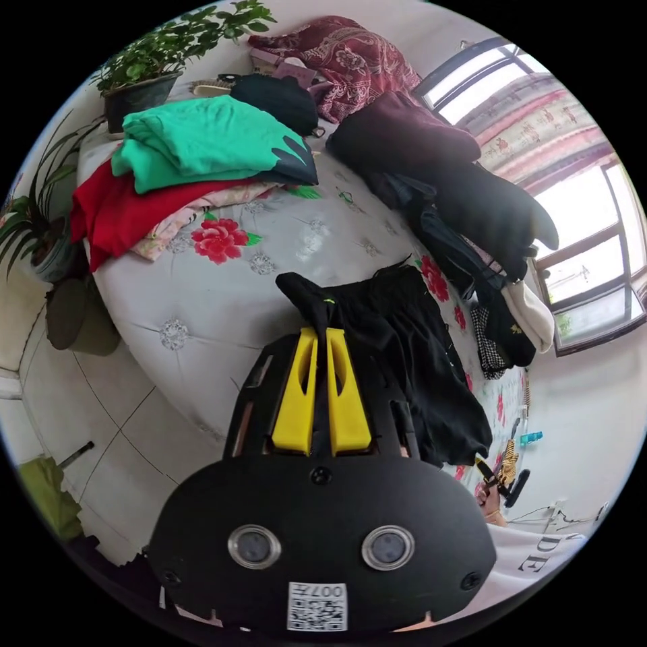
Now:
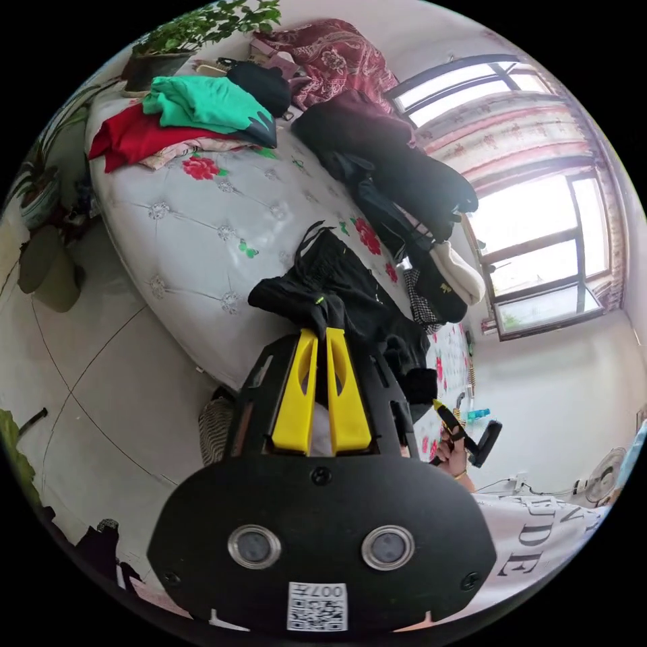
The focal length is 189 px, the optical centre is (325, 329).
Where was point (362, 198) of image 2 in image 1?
[425, 232]
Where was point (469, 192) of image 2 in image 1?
[545, 221]
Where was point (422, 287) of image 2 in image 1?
[491, 329]
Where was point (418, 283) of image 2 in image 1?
[488, 325]
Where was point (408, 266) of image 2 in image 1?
[474, 300]
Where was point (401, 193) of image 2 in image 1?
[471, 226]
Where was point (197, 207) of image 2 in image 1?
[227, 314]
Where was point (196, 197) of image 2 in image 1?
[222, 295]
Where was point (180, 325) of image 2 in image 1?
hidden
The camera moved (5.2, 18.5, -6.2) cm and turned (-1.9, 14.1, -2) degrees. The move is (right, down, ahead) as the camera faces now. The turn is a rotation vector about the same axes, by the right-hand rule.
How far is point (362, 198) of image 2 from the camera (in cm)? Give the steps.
Same point in image 1: (425, 232)
Lens distortion: too large to triangulate
Depth by eye ≈ 61.4 cm
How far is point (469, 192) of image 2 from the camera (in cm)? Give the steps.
Same point in image 1: (545, 221)
Lens distortion: too large to triangulate
Depth by eye ≈ 40.9 cm
